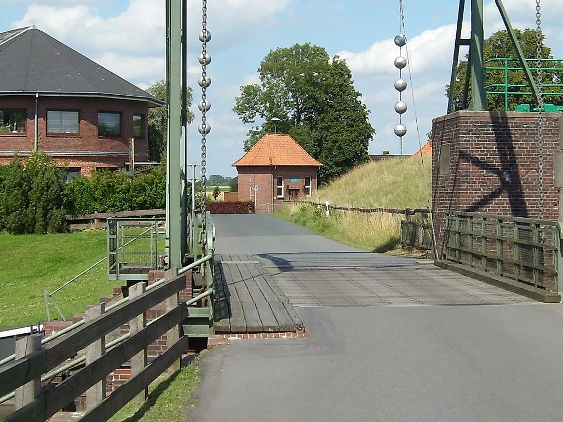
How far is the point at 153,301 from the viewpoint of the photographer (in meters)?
9.01

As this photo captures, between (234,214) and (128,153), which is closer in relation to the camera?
(128,153)

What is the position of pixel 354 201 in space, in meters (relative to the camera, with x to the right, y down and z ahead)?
(3.44, -0.45, 45.94)

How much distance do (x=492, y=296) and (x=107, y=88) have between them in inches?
1384

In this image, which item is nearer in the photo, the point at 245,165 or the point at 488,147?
the point at 488,147

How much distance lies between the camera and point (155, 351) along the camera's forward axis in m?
11.4

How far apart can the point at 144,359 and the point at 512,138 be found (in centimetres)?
1326

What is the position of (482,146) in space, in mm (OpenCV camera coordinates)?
(4125, -1318, 20002)

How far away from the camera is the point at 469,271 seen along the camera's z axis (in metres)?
18.0

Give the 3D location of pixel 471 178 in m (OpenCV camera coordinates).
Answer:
(3.91, -0.67, 20.07)

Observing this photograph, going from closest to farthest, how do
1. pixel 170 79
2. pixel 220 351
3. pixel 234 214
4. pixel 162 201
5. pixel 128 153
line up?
pixel 220 351, pixel 170 79, pixel 162 201, pixel 128 153, pixel 234 214

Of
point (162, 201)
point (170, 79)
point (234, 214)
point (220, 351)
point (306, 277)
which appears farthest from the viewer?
point (234, 214)

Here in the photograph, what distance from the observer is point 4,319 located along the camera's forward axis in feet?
72.6

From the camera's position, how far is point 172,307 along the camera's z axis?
10336 millimetres

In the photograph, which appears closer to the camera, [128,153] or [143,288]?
[143,288]

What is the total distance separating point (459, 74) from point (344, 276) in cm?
1507

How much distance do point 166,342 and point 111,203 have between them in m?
29.2

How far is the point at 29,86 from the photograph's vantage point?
45.2m

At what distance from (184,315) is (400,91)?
19.3 metres

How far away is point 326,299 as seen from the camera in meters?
14.6

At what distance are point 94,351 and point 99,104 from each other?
4035 cm

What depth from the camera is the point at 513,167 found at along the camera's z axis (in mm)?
20110

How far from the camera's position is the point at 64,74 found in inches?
1836
